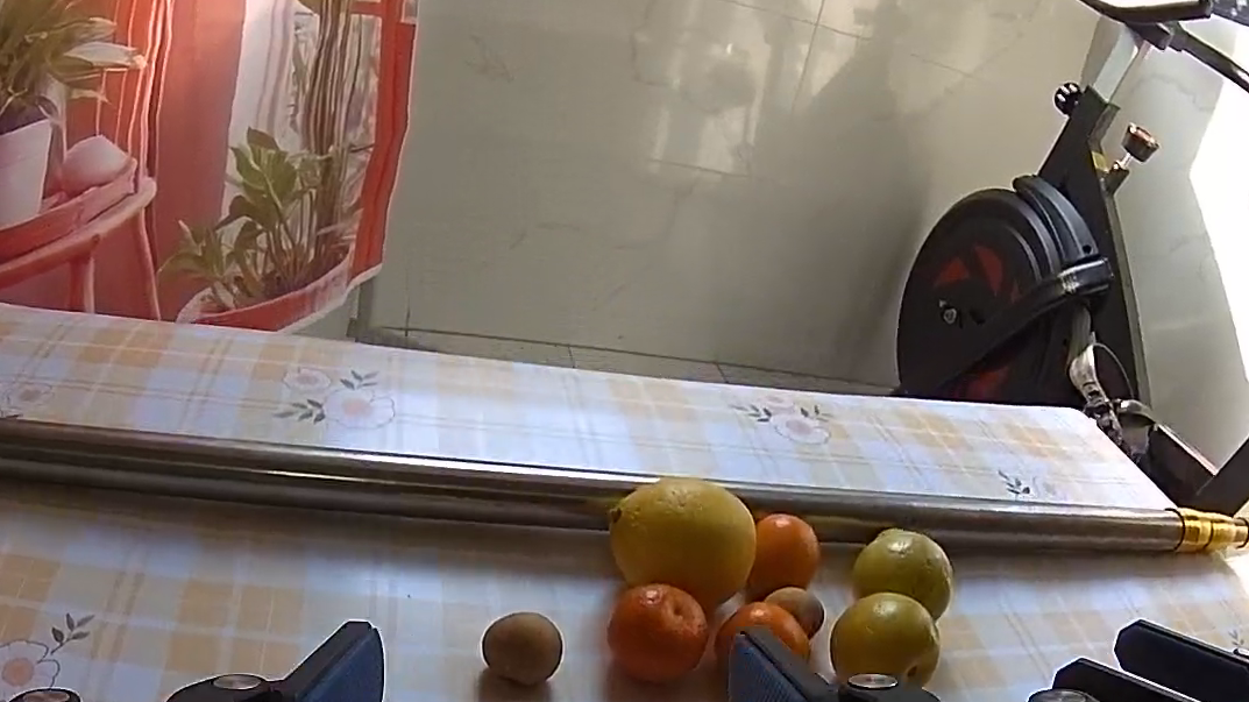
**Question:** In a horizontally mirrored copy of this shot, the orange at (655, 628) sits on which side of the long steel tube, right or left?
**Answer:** right

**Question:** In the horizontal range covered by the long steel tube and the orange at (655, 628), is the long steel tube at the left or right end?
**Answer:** right

